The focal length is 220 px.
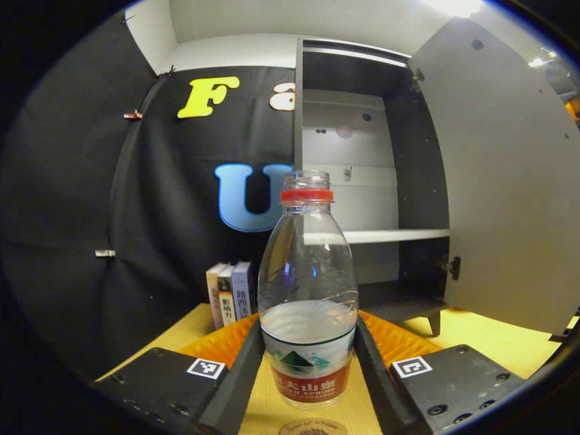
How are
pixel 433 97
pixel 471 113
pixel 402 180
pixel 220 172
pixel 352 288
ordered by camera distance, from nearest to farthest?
pixel 352 288 < pixel 471 113 < pixel 433 97 < pixel 402 180 < pixel 220 172

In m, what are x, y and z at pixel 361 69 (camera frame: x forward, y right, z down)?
(0.503, 0.221, -0.552)

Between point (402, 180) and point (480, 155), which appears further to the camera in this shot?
point (402, 180)

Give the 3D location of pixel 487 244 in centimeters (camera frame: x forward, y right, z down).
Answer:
(26.9, 37.5, 6.2)

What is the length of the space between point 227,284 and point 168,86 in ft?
3.831

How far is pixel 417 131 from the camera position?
0.500 m

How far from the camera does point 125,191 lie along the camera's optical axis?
732mm

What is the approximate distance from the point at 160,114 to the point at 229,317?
1.038 m

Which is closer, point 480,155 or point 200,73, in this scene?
point 480,155

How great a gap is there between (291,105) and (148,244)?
0.971m

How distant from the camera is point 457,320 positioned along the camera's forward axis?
437 millimetres

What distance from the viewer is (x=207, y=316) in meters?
0.642

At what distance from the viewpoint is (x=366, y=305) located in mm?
455

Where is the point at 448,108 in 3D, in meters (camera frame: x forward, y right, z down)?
(0.335, 0.373, -0.300)

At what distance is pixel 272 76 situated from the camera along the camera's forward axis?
89.1cm

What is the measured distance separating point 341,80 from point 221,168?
2.001ft

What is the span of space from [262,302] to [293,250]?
3.9 cm

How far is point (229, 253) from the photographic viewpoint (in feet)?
2.636

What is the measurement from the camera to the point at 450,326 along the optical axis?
0.418m

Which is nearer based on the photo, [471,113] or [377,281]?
[471,113]

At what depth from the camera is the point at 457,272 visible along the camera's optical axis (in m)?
0.353

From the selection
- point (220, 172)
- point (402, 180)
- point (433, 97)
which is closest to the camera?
point (433, 97)

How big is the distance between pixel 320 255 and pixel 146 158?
100.3cm
